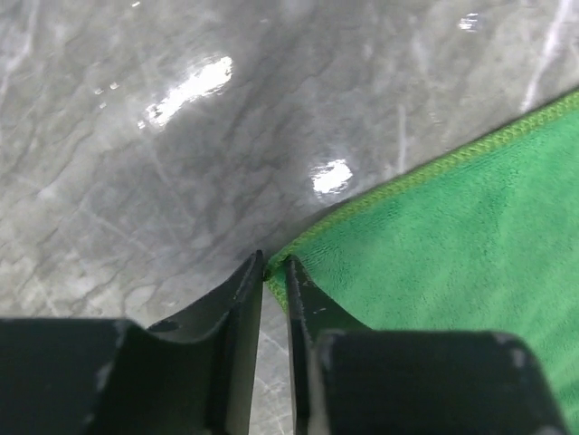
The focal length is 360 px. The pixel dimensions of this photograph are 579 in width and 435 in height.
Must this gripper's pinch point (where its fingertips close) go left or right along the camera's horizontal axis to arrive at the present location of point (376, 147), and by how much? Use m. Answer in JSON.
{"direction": "right", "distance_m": 0.040}

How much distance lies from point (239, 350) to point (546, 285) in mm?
157

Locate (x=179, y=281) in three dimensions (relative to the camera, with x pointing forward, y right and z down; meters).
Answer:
(0.155, -0.048, 0.027)

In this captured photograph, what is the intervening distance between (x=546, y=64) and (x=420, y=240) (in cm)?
7.9

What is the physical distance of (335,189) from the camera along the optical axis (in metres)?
0.141

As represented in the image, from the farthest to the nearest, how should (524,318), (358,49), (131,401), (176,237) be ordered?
(524,318), (176,237), (358,49), (131,401)

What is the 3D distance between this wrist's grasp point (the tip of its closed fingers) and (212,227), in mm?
29

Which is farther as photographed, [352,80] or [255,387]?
[255,387]

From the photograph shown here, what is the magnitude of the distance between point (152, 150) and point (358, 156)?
0.254 ft

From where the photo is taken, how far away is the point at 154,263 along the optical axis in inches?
5.92

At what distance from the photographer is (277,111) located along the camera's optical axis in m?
0.127

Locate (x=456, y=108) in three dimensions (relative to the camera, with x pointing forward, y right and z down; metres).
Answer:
(0.131, 0.063, -0.041)

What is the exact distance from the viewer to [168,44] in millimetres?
116

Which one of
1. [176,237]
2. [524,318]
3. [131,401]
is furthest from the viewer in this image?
[524,318]

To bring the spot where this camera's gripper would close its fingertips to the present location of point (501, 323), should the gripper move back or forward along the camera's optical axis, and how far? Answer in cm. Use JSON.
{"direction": "forward", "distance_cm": 2.6}

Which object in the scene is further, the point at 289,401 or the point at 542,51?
the point at 289,401

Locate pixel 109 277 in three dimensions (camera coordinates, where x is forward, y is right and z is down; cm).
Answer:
(15.2, -7.7, 2.5)

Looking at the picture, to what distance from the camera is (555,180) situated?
0.475 feet

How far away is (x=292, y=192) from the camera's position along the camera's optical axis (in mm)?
141

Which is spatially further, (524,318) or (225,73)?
(524,318)

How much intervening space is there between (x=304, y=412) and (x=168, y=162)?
0.334 ft

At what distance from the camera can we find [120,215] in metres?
0.140

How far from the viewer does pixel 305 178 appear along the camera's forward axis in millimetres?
138

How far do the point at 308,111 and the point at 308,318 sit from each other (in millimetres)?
77

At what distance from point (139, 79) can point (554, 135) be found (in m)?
0.156

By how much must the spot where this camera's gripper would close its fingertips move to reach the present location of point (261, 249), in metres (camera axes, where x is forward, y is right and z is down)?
(0.002, -0.006, -0.005)

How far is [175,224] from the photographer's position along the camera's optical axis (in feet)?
0.470
